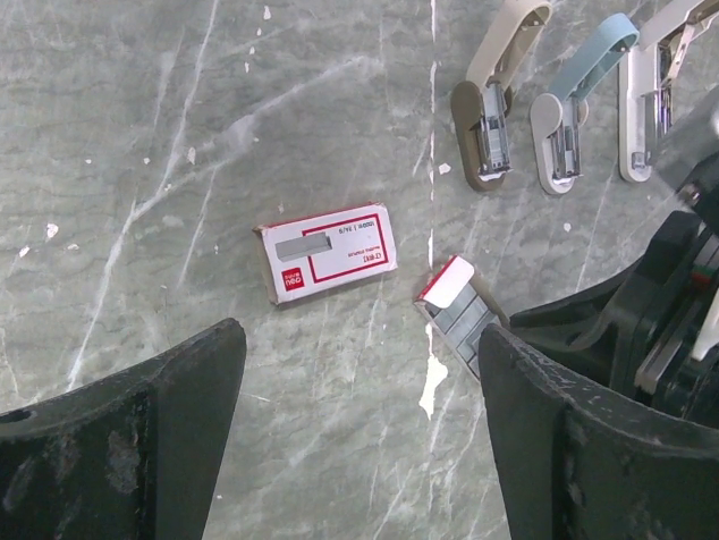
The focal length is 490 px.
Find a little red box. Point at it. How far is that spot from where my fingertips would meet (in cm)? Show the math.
Where the fingertips would meet: pixel (359, 328), depth ≈ 14.9 cm
Little red box: pixel (329, 250), depth ≈ 24.8 cm
Forward = object depth - fingertip depth = 24.8 - 14.9 = 9.9 cm
Right of the fingertips ≈ -1.9 cm
Down from the fingertips ≈ -2.8 cm
Distance = √(forward² + right² + down²) = √(9.9² + (-1.9)² + (-2.8)²) = 10.5 cm
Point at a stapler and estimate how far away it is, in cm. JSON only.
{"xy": [482, 96], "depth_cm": 28.1}
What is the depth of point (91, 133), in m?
0.21
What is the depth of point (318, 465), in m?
0.27
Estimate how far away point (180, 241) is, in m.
0.23
